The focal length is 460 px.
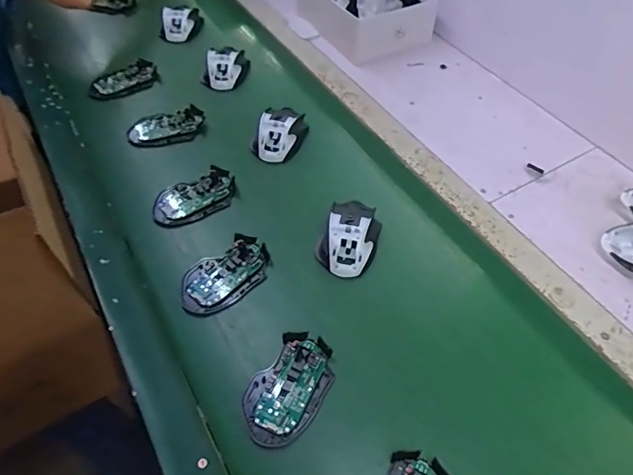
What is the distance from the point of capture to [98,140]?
2.446 ft

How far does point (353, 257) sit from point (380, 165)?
0.187 metres

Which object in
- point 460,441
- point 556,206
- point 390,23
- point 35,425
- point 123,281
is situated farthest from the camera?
point 390,23

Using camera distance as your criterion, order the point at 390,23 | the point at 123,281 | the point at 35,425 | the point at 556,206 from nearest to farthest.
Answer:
the point at 123,281 < the point at 556,206 < the point at 35,425 < the point at 390,23

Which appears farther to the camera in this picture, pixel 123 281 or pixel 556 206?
pixel 556 206

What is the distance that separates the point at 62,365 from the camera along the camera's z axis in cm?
69.4

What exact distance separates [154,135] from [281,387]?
47.1 centimetres

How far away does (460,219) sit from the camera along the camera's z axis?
0.620 metres

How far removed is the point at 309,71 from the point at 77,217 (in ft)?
1.538

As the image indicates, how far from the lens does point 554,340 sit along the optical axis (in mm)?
509

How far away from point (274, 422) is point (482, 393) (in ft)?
0.782

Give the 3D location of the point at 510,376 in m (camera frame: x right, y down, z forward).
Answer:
(0.224, 0.160, 0.508)

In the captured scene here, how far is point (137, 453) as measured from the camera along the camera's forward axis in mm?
1012

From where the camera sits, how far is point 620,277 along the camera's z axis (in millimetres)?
568

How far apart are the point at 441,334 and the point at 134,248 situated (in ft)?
1.320

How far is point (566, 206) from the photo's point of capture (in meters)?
0.640

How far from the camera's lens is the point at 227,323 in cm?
52.7

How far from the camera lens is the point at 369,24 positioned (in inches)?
32.01

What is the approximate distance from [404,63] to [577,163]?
368 mm

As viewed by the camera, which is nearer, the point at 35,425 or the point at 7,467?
the point at 35,425

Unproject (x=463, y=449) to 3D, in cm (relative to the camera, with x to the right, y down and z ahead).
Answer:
(16.7, 24.0, 50.5)

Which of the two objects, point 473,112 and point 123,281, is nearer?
point 123,281

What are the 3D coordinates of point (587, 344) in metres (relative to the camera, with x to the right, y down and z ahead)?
(0.310, 0.122, 0.498)
